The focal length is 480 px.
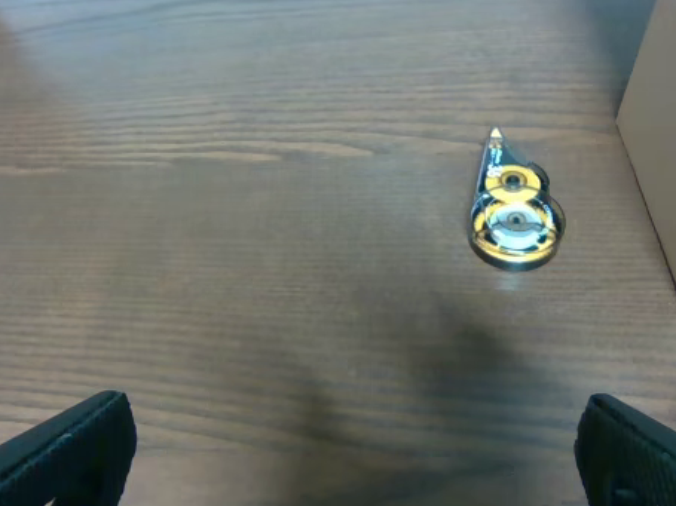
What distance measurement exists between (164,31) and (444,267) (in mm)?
368

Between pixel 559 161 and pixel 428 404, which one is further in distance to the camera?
pixel 559 161

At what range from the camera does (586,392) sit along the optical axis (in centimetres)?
19.8

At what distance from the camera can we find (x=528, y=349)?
0.213m

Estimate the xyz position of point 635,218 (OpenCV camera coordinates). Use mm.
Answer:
(155, -18, 246)

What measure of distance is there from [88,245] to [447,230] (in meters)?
0.214

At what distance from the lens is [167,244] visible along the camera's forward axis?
287 millimetres

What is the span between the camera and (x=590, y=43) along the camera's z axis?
1.121 feet

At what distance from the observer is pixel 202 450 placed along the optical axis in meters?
0.209

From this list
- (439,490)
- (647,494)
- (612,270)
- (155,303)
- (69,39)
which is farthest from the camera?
(69,39)

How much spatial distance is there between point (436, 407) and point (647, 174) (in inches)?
6.57

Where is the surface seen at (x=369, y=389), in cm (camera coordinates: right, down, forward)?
(1.4, 6.1, 21.4)

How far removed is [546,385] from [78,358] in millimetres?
225

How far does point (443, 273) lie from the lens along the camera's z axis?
0.244 meters

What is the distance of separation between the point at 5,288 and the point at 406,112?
0.890 feet

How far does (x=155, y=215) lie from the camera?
30.2 cm

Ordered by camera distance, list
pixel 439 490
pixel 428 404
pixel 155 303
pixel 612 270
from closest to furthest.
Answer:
pixel 439 490 → pixel 428 404 → pixel 612 270 → pixel 155 303

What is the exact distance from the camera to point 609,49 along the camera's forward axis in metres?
0.334

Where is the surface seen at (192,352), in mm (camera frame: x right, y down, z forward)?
(-72, 49, 240)

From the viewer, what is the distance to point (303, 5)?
441 mm

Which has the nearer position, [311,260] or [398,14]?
[311,260]

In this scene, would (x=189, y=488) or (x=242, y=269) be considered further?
(x=242, y=269)

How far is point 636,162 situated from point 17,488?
11.71 inches
